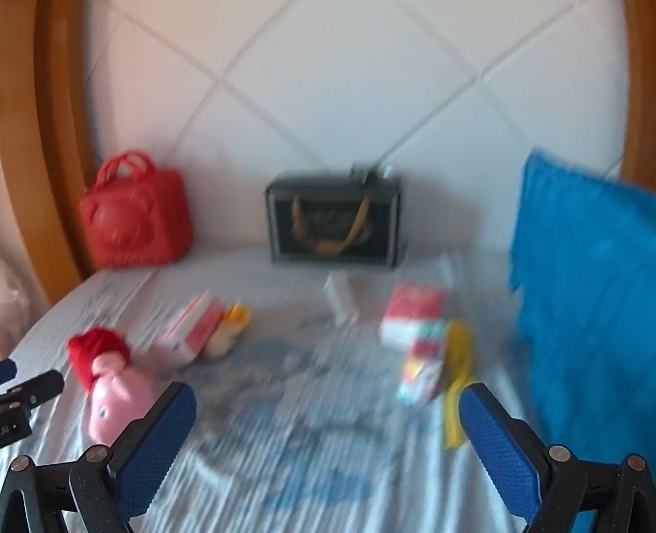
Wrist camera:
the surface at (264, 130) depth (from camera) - 0.708 meters
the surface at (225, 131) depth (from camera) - 0.715 meters
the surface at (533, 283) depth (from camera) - 0.361 meters
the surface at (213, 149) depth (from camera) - 0.739 meters
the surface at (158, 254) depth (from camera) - 0.711 meters
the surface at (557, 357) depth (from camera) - 0.251 meters
